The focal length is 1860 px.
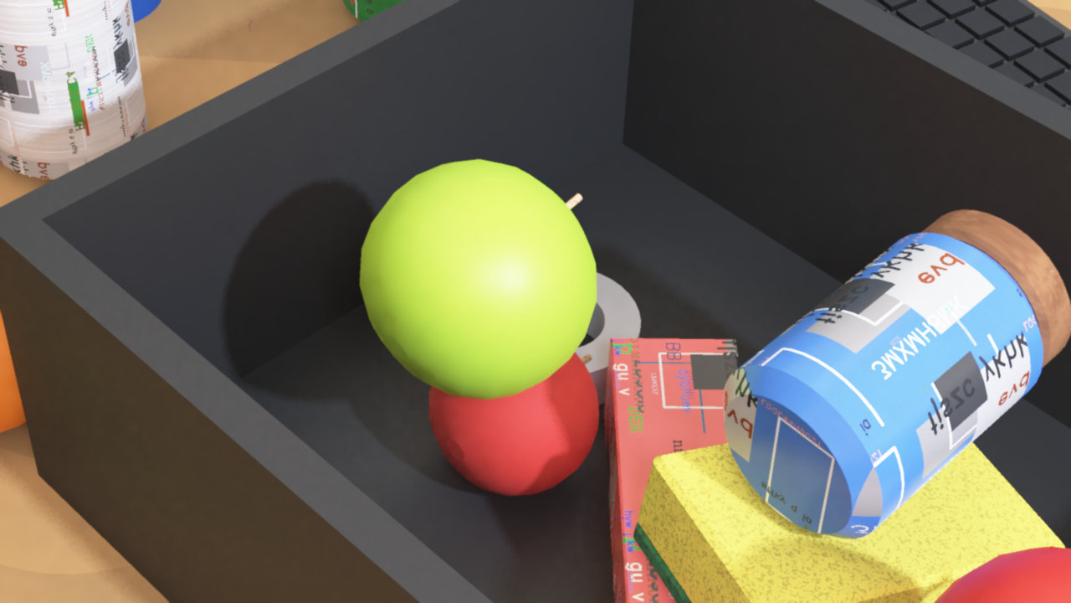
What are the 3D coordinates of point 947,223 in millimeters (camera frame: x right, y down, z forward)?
(125, -24, 567)

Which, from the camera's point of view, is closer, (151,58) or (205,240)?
(205,240)

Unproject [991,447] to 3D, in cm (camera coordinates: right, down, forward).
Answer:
(16.6, 5.3, 67.9)

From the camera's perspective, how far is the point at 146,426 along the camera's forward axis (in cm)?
55.7

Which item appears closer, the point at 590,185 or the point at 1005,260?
the point at 1005,260

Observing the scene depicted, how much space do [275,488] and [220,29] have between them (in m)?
0.399

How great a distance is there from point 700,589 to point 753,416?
0.190 ft

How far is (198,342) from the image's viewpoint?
0.664 m

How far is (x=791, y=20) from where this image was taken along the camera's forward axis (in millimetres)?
691

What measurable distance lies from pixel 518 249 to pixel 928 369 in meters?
0.126

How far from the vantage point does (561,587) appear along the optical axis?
2.055ft

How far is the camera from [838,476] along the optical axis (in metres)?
0.517

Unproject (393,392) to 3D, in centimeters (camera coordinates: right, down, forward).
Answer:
(-5.2, 3.4, 69.0)

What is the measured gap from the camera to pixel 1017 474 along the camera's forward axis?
2.197 ft

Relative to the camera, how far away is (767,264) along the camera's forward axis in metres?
0.748

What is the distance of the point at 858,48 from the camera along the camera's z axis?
0.673 meters

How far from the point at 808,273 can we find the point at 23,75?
320mm

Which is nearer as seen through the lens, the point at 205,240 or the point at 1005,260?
the point at 1005,260

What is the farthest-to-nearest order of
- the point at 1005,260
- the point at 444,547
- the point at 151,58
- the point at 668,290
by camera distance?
1. the point at 151,58
2. the point at 668,290
3. the point at 444,547
4. the point at 1005,260

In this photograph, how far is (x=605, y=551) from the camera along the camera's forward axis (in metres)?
0.638

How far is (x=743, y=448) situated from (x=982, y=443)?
167 mm

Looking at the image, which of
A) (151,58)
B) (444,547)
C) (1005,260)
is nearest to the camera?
(1005,260)

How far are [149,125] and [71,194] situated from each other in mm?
224
